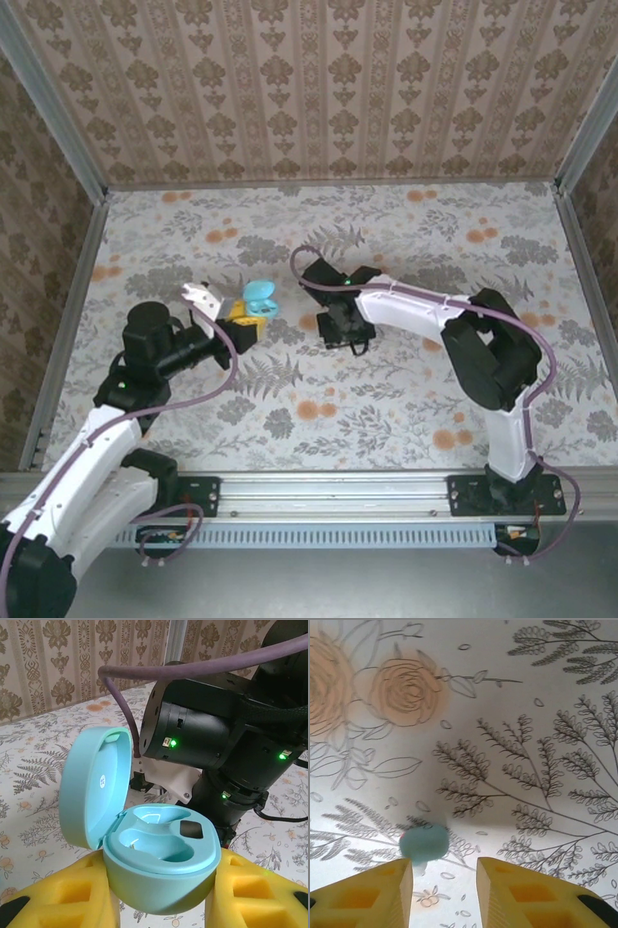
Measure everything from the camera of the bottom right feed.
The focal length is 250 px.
By my estimate, the small light-blue earbud @ (423, 843) is 4.4 inches from the camera.
Relative to the jaws, the side-to-side position of the small light-blue earbud @ (423, 843) is 0.4 inches left.
